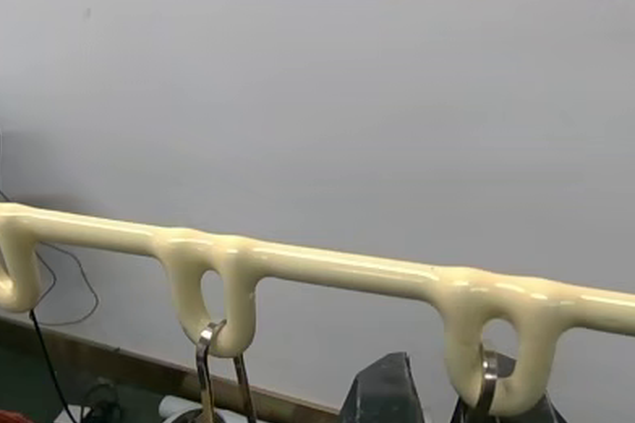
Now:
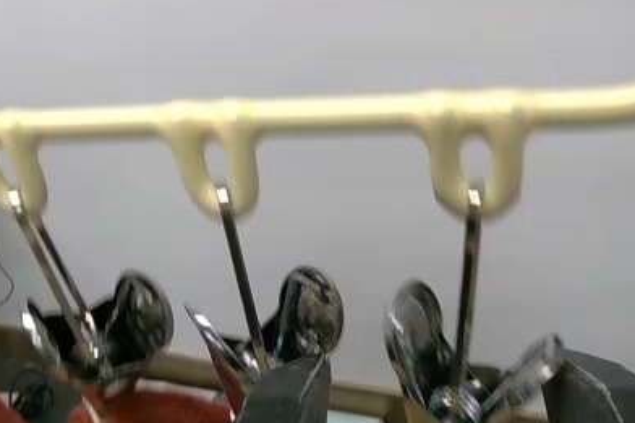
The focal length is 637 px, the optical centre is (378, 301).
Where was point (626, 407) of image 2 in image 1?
on the gripper
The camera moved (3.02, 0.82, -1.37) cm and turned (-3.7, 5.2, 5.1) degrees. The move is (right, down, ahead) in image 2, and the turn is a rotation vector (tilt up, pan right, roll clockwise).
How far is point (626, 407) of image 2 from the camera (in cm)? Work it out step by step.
In image 1: it moves with the camera, so can't triangulate
Estimated depth ≈ 7.7 cm
